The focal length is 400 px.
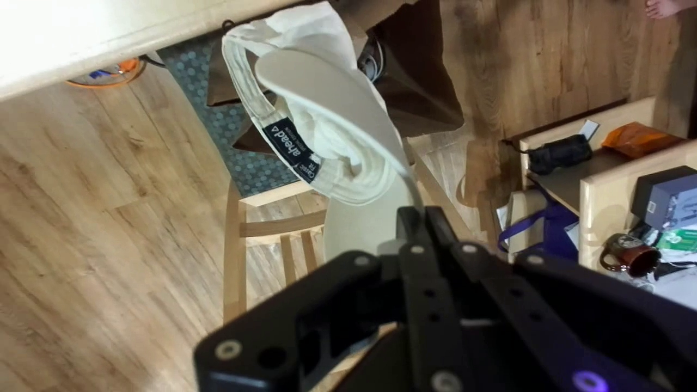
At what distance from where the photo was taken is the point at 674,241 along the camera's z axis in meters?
1.25

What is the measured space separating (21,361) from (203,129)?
4.112 ft

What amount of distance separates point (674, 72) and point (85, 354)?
2.61 m

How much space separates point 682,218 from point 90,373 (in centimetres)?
222.9

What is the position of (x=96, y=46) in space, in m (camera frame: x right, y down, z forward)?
(-0.291, -0.172, 0.457)

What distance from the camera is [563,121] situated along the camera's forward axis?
5.099 ft

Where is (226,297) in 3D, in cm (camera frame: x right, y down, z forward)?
(-22.8, 18.4, 73.0)

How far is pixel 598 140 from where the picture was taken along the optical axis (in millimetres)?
1449

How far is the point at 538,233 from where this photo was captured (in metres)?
1.51

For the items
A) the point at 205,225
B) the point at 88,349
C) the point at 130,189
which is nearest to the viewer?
the point at 130,189

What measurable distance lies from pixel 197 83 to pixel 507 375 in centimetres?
82.3

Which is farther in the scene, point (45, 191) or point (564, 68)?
point (564, 68)

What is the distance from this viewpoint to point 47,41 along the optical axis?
17.55 inches

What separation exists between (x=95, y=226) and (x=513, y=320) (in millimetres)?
1603

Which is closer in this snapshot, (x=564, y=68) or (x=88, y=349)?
(x=564, y=68)

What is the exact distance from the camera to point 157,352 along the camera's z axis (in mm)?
1718

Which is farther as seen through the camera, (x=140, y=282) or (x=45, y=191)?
(x=140, y=282)

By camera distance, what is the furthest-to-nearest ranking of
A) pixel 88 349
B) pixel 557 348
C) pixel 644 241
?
1. pixel 88 349
2. pixel 644 241
3. pixel 557 348

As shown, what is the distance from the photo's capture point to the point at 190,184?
54.35 inches

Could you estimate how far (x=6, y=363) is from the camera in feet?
5.22

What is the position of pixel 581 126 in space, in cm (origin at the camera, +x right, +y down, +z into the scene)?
(82.2, -25.1, 142.5)

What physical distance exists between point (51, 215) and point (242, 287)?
3.280ft

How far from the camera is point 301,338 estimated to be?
3.74 inches
